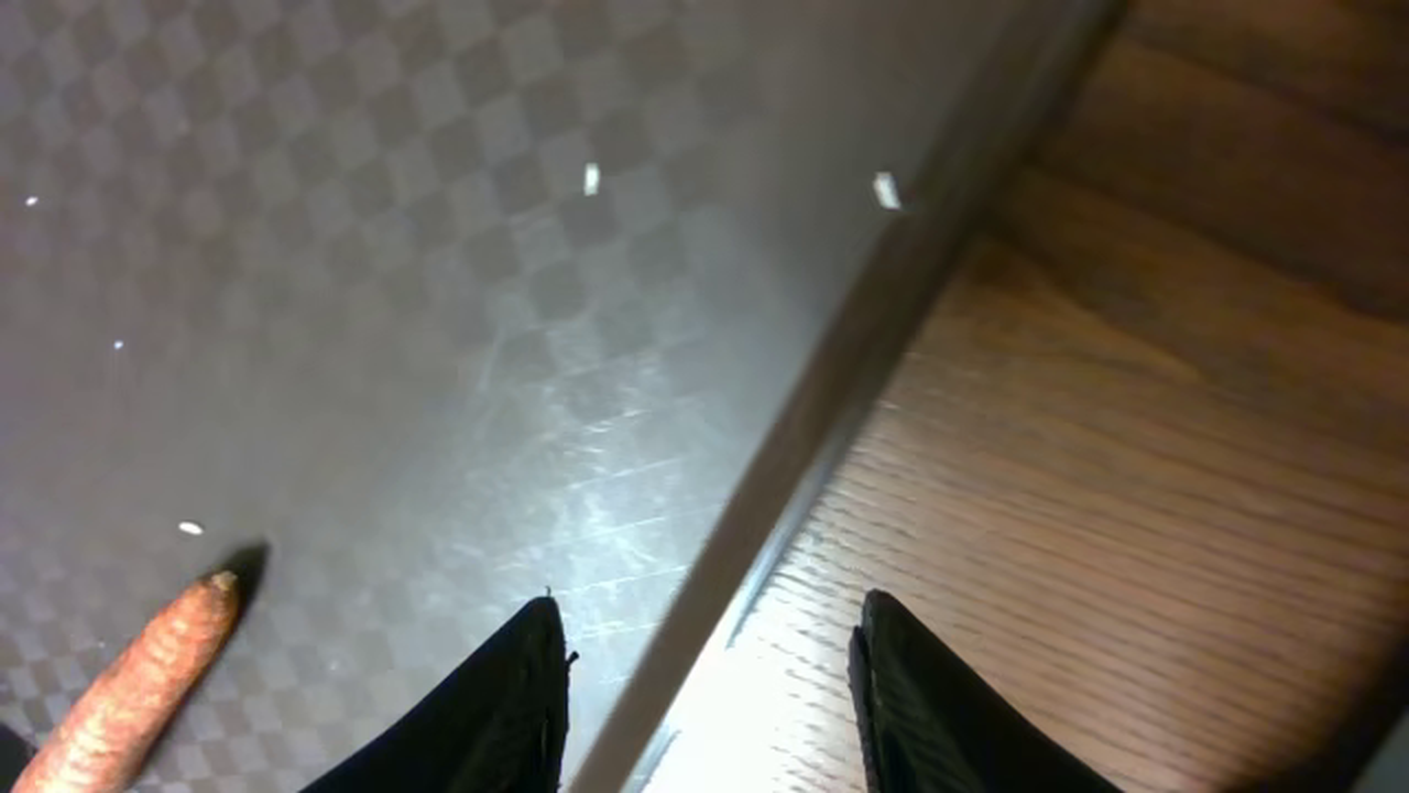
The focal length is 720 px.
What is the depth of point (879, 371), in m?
0.15
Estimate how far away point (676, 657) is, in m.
0.17
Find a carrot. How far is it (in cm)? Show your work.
Pixel: (91, 758)
Edges: (106, 670), (167, 717)
Span in the image = √((167 − 106)² + (717 − 670)²) = 77 px
Actual span ≈ 2.2 cm
Depth = focal length × actual span / span in the image = 720 × 2.2 / 77 = 20.6 cm
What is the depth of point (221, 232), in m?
0.18
